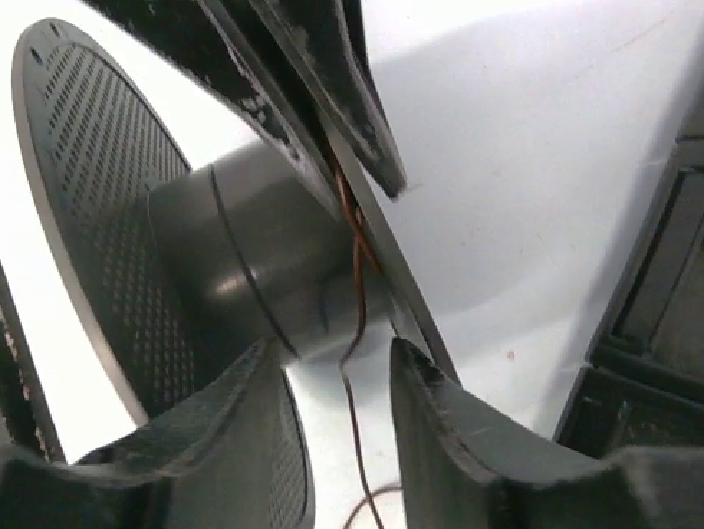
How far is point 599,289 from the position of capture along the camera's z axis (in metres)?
0.305

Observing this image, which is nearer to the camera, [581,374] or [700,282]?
[581,374]

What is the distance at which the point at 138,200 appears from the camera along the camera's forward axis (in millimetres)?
177

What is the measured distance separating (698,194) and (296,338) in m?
0.209

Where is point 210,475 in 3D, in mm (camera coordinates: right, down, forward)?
(-18, 27, 71)

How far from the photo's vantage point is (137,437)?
0.082 metres

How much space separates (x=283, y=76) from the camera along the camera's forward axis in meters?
0.106

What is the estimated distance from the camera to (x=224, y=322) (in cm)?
17.9

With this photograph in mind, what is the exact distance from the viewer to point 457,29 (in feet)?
1.077

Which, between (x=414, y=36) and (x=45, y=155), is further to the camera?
(x=414, y=36)

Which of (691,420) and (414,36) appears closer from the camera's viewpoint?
(691,420)

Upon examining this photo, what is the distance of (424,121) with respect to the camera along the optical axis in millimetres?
322

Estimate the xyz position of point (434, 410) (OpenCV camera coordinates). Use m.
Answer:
(0.014, 0.024, 0.093)

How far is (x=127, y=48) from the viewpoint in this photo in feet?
1.095

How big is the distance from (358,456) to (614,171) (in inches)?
8.23

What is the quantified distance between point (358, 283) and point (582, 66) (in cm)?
22.5

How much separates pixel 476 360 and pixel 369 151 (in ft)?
0.672

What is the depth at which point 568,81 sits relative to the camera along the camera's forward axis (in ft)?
1.056

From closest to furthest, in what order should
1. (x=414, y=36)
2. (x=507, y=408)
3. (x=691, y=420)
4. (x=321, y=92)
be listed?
(x=321, y=92) < (x=691, y=420) < (x=507, y=408) < (x=414, y=36)

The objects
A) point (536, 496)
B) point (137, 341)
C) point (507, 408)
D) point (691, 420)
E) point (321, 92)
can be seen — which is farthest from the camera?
point (507, 408)

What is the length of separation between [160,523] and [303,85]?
0.279 feet

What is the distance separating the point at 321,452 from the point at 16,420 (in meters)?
0.175

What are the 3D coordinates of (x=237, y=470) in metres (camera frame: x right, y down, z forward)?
(-0.019, 0.034, 0.090)
